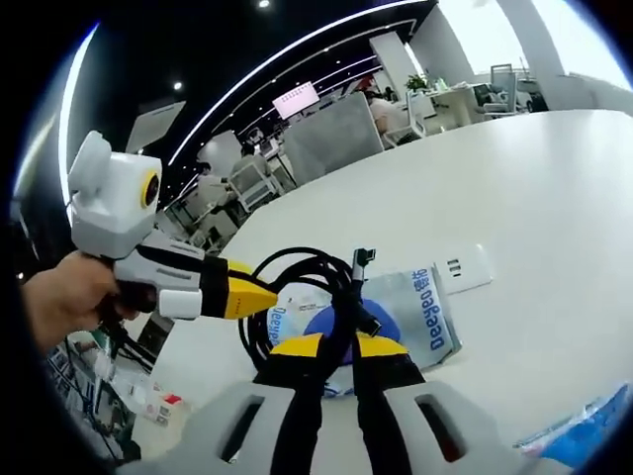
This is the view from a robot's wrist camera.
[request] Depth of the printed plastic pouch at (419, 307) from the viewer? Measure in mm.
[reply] 191 mm.
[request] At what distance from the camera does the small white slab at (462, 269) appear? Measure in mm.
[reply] 210 mm.
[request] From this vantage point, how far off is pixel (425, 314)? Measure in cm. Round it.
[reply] 18 cm.
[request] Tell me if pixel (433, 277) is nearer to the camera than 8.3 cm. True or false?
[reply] False.
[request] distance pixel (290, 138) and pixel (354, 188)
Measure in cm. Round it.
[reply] 57 cm.
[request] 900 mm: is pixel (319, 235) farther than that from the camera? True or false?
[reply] False.
